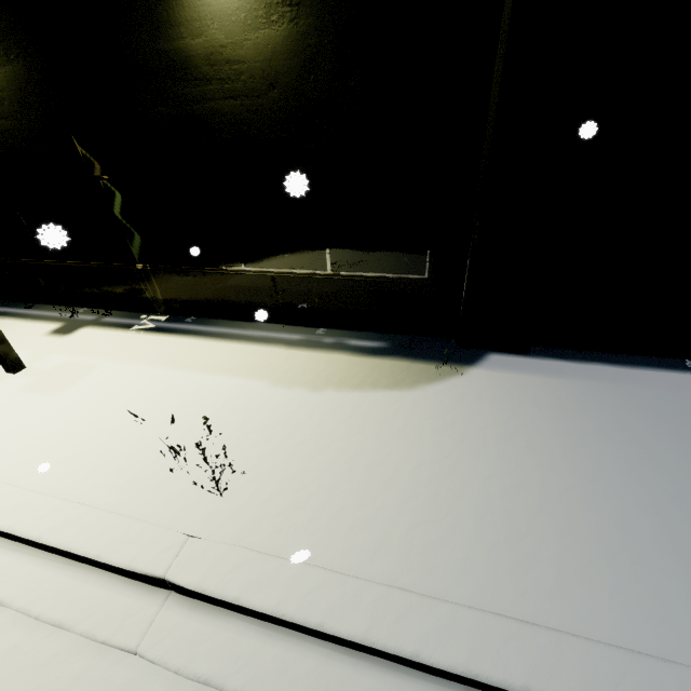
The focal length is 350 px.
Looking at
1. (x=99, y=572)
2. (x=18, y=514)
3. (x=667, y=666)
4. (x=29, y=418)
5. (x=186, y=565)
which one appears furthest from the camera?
(x=29, y=418)

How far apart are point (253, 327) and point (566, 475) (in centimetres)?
484

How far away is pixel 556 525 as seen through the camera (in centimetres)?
286

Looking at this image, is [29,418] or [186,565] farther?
[29,418]

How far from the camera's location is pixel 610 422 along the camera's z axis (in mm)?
3752

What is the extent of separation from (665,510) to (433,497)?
6.25ft

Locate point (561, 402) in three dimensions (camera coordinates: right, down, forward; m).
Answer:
(2.54, 0.66, 4.05)

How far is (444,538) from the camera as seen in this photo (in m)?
2.81

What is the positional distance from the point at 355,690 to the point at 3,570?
3.10 m

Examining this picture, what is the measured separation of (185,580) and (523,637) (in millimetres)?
2396

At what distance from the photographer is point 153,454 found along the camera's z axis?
12.2ft

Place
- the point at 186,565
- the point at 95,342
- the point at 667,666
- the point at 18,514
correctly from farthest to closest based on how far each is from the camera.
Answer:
the point at 95,342
the point at 18,514
the point at 186,565
the point at 667,666

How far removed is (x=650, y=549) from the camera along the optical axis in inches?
105

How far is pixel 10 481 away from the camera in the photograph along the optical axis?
3516 mm

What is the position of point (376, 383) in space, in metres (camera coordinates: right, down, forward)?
(0.40, 0.50, 4.52)

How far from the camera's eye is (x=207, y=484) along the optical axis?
3.37 metres

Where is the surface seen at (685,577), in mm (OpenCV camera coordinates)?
(2444, 1667, 2486)

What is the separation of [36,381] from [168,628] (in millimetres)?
4277

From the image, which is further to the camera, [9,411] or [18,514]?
[9,411]

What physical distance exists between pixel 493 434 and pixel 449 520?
1165 mm

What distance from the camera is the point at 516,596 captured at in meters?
2.44

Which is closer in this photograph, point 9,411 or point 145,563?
point 145,563

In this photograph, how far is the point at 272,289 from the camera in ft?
18.7
